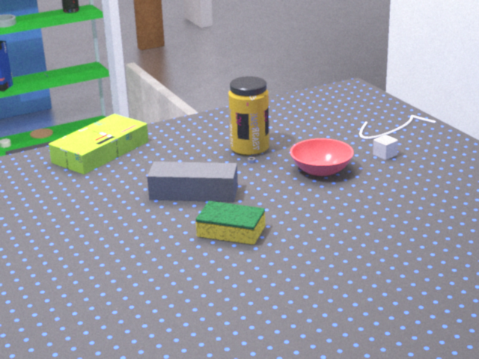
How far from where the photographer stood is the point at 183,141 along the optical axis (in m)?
1.668

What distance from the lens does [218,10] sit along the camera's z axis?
527.7 cm

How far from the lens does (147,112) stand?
10.745 feet

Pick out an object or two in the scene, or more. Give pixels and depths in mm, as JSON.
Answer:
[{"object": "sponge", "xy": [230, 222], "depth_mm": 1314}, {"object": "block", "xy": [192, 181], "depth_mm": 1431}]

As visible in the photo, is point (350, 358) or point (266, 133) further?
point (266, 133)

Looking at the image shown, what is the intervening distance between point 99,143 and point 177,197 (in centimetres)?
21.9

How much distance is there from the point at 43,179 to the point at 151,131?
0.270 m

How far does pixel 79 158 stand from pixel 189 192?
23.5cm

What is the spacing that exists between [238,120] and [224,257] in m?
0.363

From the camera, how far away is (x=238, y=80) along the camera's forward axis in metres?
1.579

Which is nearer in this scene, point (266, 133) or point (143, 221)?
point (143, 221)

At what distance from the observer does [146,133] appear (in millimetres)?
1659

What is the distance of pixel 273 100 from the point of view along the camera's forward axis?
6.060 feet

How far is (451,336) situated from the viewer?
1.100 meters

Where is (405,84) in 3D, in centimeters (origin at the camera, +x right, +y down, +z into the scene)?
(38.0, -21.9, 195.4)

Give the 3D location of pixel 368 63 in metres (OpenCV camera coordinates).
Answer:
(0.653, -0.585, 4.316)

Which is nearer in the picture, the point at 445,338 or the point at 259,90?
the point at 445,338

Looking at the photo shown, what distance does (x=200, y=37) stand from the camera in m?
4.798
